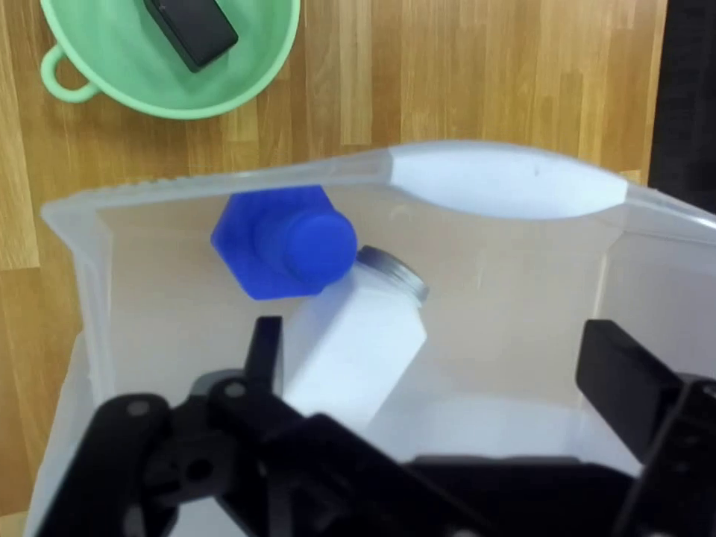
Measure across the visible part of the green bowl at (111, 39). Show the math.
Actual size ≈ 14.7 cm
Edge pixels: (42, 59), (285, 59)
Size in pixels = 285 − 42 = 243 px
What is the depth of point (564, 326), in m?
0.272
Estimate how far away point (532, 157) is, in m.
0.162
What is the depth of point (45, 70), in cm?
32.9
